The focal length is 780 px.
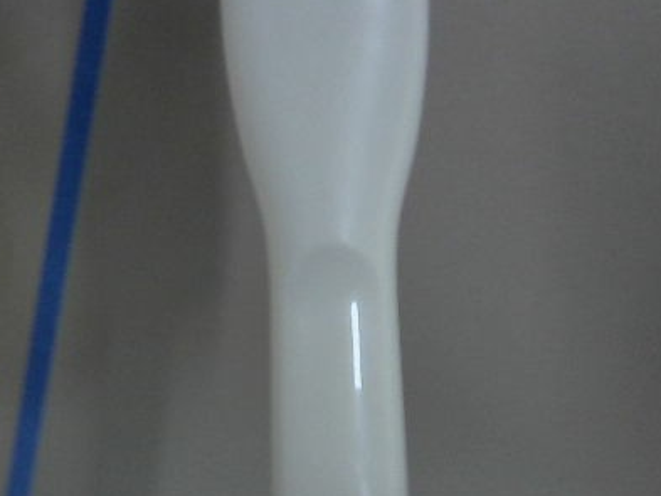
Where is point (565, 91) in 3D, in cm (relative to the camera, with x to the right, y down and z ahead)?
(8.8, -5.9, 29.9)

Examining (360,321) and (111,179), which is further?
(111,179)

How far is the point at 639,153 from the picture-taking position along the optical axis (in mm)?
304

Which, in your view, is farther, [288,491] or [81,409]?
[81,409]

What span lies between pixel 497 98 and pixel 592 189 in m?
0.051

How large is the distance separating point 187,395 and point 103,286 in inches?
2.21

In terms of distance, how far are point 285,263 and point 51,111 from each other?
19.7cm

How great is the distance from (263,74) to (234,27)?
0.010m

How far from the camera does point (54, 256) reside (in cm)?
30.2

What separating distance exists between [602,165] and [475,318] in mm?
76

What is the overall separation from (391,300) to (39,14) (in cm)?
21.6

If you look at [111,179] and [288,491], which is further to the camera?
[111,179]

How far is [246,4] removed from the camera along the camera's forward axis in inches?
5.16

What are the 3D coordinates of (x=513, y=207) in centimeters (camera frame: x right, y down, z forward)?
(7.0, -1.6, 30.6)

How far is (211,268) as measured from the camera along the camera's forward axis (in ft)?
1.001

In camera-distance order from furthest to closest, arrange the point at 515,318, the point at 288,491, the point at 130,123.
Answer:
the point at 515,318 > the point at 130,123 > the point at 288,491

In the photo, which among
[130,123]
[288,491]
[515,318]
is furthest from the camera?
[515,318]

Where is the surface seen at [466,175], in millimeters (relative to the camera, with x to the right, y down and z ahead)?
(52, -28, 303)

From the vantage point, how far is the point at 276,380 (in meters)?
0.132

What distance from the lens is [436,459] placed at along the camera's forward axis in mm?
324

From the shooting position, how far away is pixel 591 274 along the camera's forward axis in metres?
0.312

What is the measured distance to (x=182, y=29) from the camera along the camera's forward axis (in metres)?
0.288

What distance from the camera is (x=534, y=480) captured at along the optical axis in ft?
1.072
